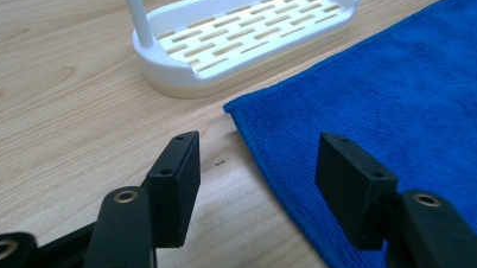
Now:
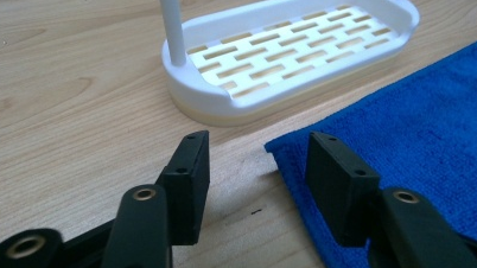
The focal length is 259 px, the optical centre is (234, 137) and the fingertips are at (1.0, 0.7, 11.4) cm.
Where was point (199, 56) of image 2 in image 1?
[168, 40]
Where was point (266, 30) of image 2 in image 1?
[228, 14]
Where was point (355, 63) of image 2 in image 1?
[305, 36]
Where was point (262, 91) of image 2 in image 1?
[223, 65]
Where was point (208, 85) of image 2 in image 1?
[172, 61]
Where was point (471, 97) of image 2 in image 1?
[410, 59]
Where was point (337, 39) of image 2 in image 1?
[291, 17]
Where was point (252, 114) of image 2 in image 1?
[215, 85]
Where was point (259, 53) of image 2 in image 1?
[221, 34]
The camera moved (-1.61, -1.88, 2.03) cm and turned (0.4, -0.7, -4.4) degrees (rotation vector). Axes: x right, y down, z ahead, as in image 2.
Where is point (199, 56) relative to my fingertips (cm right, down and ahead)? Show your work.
In image 1: (168, 40)
Lens distortion: small
With the camera's turn undone = (168, 40) rotated by (-0.4, 0.7, 4.4) degrees = (179, 38)
Disparity in x = 179 − 199 = -20 px
Pixels from centre = 179 − 234 = -55 px
Depth = (focal length × move right − pixels from centre × move ahead) ÷ disparity = (259 × (-1.61) − (-55) × 2.03) ÷ (-20) = (-416.99 − (-111.65)) ÷ (-20) = -305.34 ÷ (-20) = 15.3 cm
Right of the camera = (x − centre x) × depth ÷ focal length = (199 − 234) × 15.3 ÷ 259 = -2.1 cm
Down from the camera = (y − centre y) × depth ÷ focal length = (56 − 137) × 15.3 ÷ 259 = -4.8 cm
From the fingertips = (right, down, depth) − fingertips = (-2.1, -4.8, 15.3) − (1.0, 0.7, 11.4) = (-3.1, -5.5, 3.9) cm
If I closed now, would that point be between the fingertips? no
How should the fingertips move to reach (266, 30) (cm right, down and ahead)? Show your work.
In image 1: (228, 14)
Lens distortion: small
With the camera's turn undone = (228, 14) rotated by (-0.4, 0.7, 4.4) degrees = (241, 16)
Disparity in x = 241 − 266 = -25 px
Pixels from centre = 241 − 234 = 7 px
Depth = (focal length × move right − pixels from centre × move ahead) ÷ disparity = (259 × (-1.61) − 7 × 2.03) ÷ (-25) = (-416.99 − 14.21) ÷ (-25) = -431.2 ÷ (-25) = 17.2 cm
Right of the camera = (x − centre x) × depth ÷ focal length = (266 − 234) × 17.2 ÷ 259 = 2.1 cm
Down from the camera = (y − centre y) × depth ÷ focal length = (30 − 137) × 17.2 ÷ 259 = -7.1 cm
From the fingertips = (right, down, depth) − fingertips = (2.1, -7.1, 17.2) − (1.0, 0.7, 11.4) = (1.1, -7.8, 5.8) cm
If I closed now, would that point be between the fingertips? no
